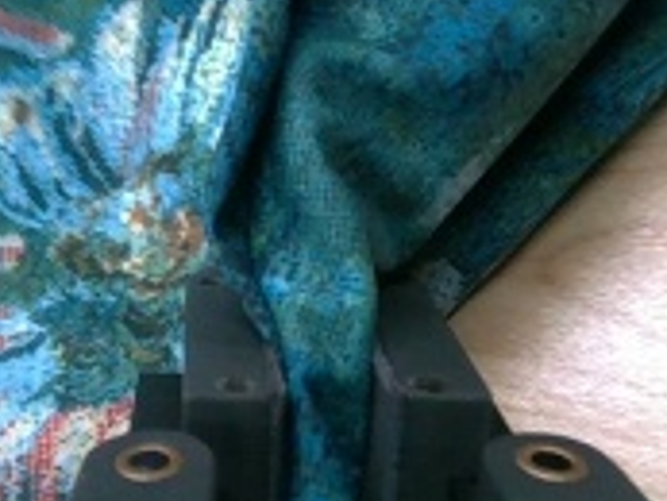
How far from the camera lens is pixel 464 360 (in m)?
0.080

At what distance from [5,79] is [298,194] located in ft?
0.336

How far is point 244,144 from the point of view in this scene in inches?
3.75

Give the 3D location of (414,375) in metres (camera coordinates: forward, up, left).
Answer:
(0.077, -0.011, -0.007)

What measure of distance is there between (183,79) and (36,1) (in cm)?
8.1

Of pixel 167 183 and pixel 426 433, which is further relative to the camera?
pixel 167 183

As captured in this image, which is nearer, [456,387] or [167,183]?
[456,387]

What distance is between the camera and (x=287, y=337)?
0.279ft

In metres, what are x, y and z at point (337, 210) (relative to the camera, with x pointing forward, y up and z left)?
(0.090, 0.004, 0.000)

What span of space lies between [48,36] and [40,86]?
0.046ft

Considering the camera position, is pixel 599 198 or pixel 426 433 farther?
pixel 599 198

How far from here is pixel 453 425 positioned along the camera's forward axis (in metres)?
0.074

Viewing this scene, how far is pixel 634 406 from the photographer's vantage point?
104 mm

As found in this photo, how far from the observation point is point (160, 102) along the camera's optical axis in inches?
4.73

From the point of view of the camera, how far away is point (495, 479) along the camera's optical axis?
0.223 ft

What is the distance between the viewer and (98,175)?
12.9 cm

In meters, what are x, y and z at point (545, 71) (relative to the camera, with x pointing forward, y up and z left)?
(0.096, 0.019, -0.023)

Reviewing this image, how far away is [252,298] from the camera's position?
9.0 centimetres

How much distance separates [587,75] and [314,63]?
0.032 meters

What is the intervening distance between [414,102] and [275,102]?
15 millimetres
